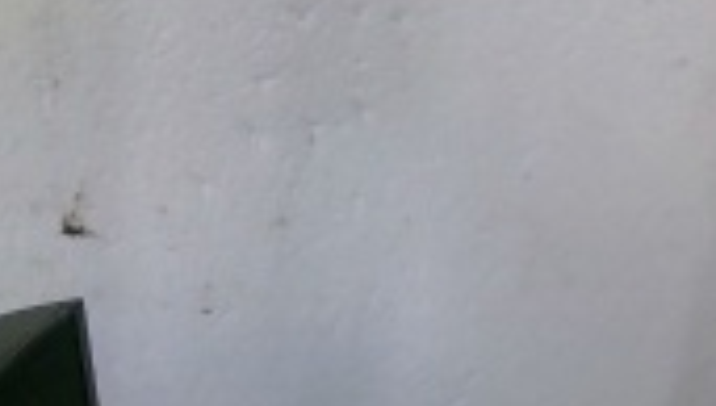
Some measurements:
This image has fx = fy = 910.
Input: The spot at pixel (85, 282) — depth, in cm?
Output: 27 cm
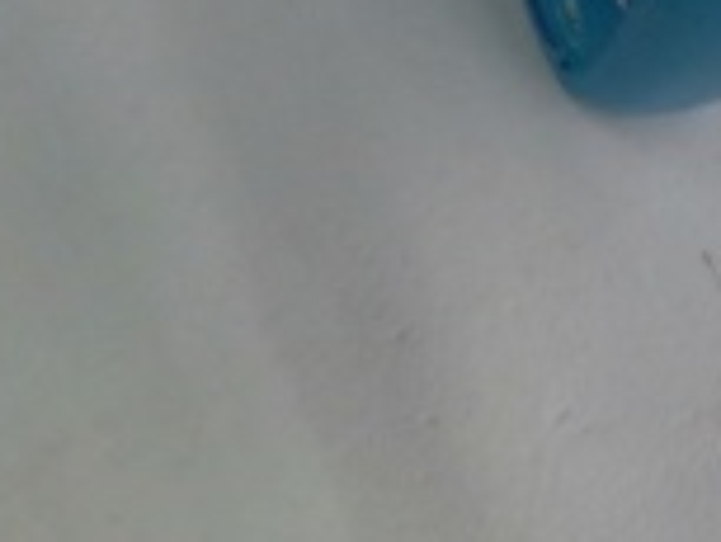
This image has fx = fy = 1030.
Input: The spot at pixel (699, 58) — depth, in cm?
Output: 19 cm
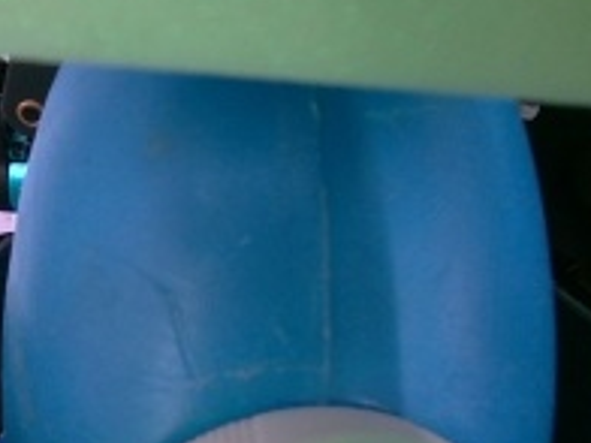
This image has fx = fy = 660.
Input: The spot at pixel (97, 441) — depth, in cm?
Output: 6 cm
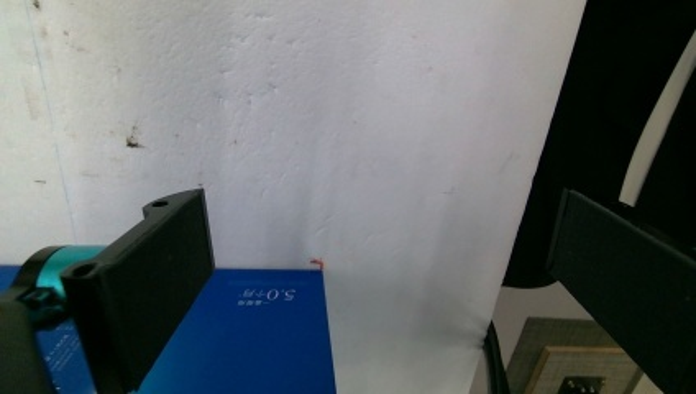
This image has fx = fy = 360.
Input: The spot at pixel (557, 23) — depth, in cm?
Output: 21 cm
